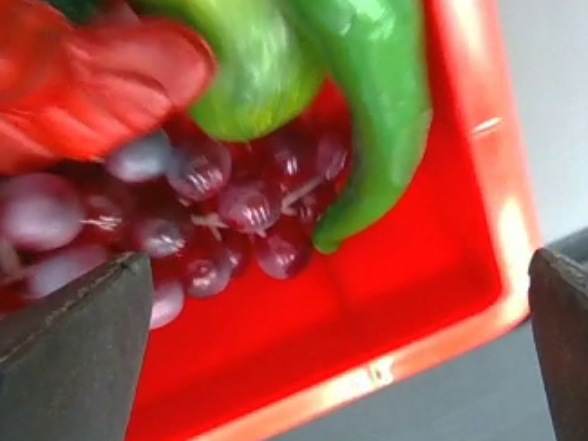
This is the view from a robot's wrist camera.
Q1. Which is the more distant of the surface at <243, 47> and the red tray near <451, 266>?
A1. The red tray near <451, 266>, it's more distant.

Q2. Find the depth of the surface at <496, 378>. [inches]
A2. Around 13.9in.

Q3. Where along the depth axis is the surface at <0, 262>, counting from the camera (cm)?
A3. Approximately 19.9cm.

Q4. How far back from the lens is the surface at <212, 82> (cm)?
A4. That's 18.6cm.

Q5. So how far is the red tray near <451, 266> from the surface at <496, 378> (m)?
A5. About 0.148m, straight-line.

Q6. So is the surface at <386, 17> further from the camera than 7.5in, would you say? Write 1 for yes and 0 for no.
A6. 0

